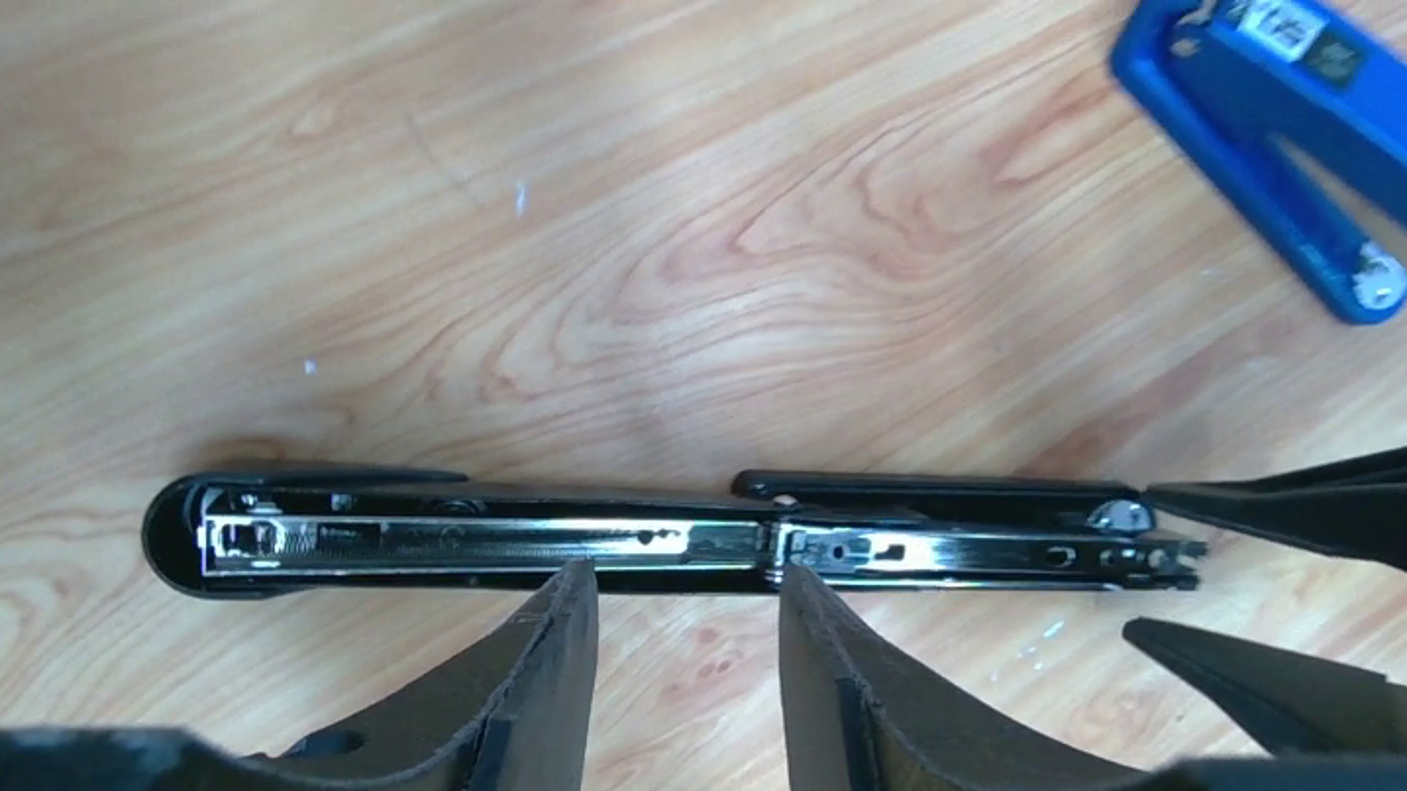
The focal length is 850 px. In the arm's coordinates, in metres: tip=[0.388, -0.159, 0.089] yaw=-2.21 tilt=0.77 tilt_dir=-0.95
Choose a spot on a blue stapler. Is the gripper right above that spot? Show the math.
Blue stapler: at (1341, 152)
Spot straight below the gripper: (617, 511)
Gap right in the picture ≈ 0.205 m
Gap up in the picture ≈ 0.096 m
Picture right, in the arm's axes = (cos(yaw), sin(yaw)) = (cos(-2.21), sin(-2.21)) = (-0.597, -0.803)
Picture up, in the arm's axes = (-sin(yaw), cos(yaw)) = (0.803, -0.597)
Move = gap right × picture right + gap up × picture up = 0.205 × (-0.597, -0.803) + 0.096 × (0.803, -0.597) = (-0.045, -0.222) m
New position = tip + move = (0.388, -0.159) + (-0.045, -0.222) = (0.343, -0.381) m
Distance to move = √((-0.045)² + (-0.222)²) = 0.227 m
Lined up (within 0.02 m)? 0.227 ≥ 0.02, so no
